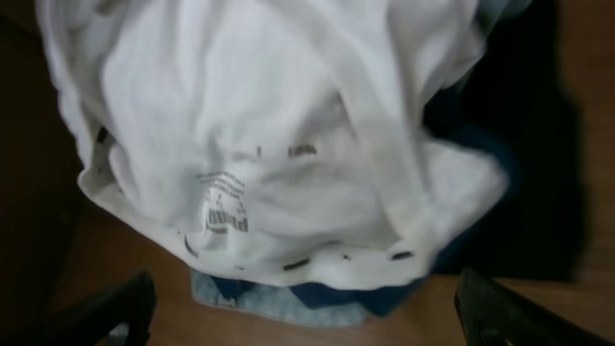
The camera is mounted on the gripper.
Q1. The white garment located at (267, 163) relative to the end effector axis, up/down, as seen from the wrist camera? Tell me briefly.
A1. 19 mm up in the tool frame.

Q2. How far in the gripper's pointing direction does the white garment located at (267, 163) lie beyond the fingertips? Tell me briefly.
A2. Roughly 49 mm.

Q3. What side-to-side motion aligns the claw with the white garment located at (267, 163)? Tell me briefly.
A3. Just about 16 mm left.

